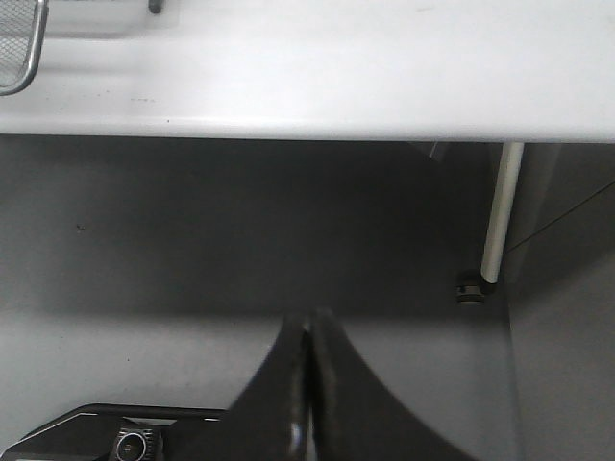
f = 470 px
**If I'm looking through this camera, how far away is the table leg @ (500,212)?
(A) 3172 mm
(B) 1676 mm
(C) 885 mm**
(C)

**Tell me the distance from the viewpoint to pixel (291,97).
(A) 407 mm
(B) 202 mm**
(A)

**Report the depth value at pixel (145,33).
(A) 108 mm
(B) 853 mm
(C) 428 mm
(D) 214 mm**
(C)

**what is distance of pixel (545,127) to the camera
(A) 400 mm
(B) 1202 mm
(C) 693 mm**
(A)

